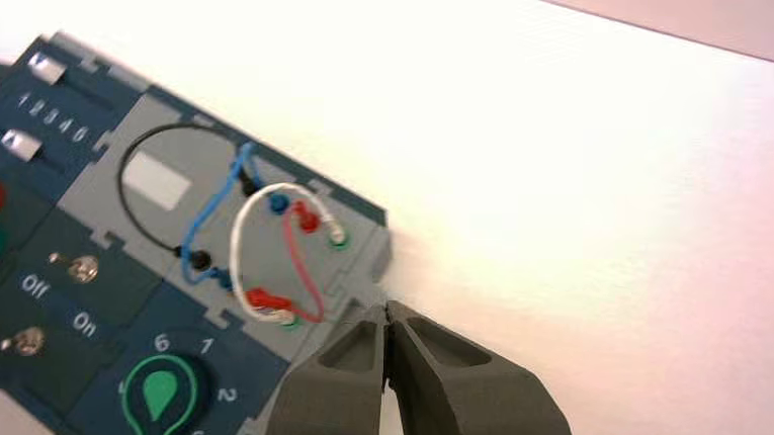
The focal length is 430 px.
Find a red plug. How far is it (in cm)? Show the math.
Location: (309, 220)
Opposite edges: (293, 206), (316, 230)
Apparent span = sqrt((316 - 293)^2 + (230 - 206)^2) = 33 px
Actual span ≈ 2.2 cm
Distance from the camera = focal length * actual span / apparent span = 430 * 2.2 / 33 = 28.7 cm
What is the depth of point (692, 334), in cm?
31.8
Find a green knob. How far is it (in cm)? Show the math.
Location: (160, 395)
Opposite edges: (128, 423), (195, 410)
Apparent span = sqrt((195 - 128)^2 + (423 - 410)^2) = 68 px
Actual span ≈ 3.7 cm
Distance from the camera = focal length * actual span / apparent span = 430 * 3.7 / 68 = 23.4 cm
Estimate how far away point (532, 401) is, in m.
0.074
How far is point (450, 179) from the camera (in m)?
0.365
